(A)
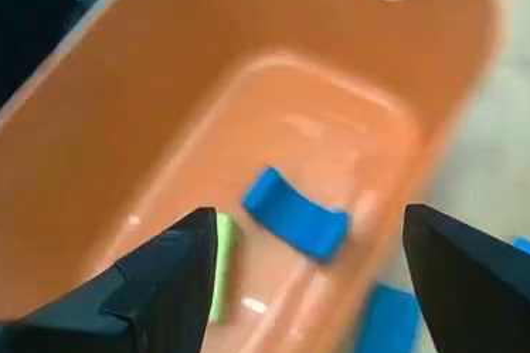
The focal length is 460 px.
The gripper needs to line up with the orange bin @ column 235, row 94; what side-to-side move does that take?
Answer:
3.5cm left.
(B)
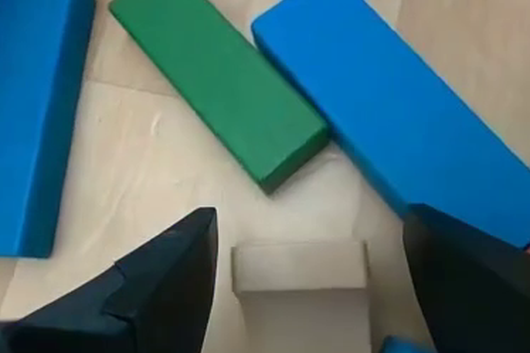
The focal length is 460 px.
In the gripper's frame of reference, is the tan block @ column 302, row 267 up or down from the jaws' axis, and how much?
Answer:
0.5cm down.
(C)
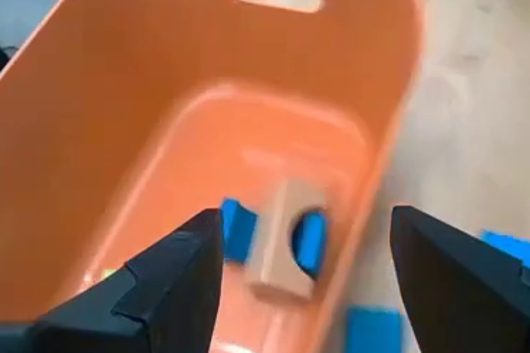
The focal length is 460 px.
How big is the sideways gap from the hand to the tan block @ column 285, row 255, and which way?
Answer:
0.1cm left.
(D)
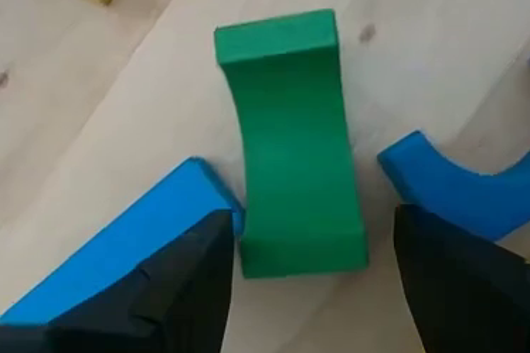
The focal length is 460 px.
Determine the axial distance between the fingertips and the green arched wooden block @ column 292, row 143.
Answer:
Around 1.2cm.
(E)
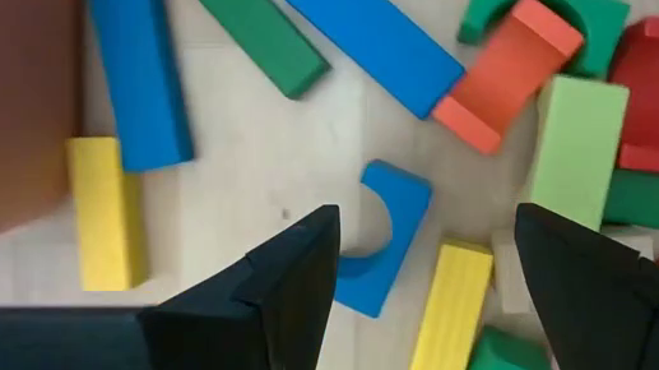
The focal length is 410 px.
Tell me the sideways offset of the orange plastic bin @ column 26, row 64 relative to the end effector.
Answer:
17.1cm left.
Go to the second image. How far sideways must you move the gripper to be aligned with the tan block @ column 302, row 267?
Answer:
0.2cm left.
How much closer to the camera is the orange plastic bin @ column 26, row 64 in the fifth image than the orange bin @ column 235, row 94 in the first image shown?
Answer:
16.8cm.
